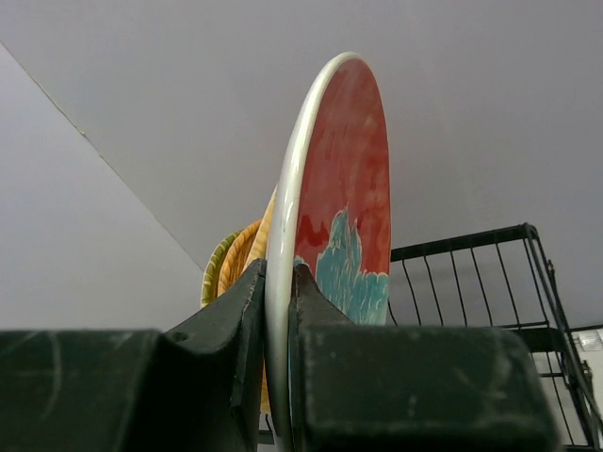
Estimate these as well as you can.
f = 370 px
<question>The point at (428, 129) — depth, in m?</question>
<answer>That's 0.37 meters.</answer>
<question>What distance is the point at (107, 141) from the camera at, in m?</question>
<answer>Looks like 0.45 meters.</answer>
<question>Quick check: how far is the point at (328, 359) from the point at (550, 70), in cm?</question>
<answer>roughly 39 centimeters</answer>
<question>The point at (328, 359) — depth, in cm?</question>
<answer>3 centimeters, roughly.</answer>
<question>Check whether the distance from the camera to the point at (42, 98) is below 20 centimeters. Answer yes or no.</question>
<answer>No</answer>
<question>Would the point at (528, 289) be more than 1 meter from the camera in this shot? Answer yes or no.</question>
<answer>No</answer>
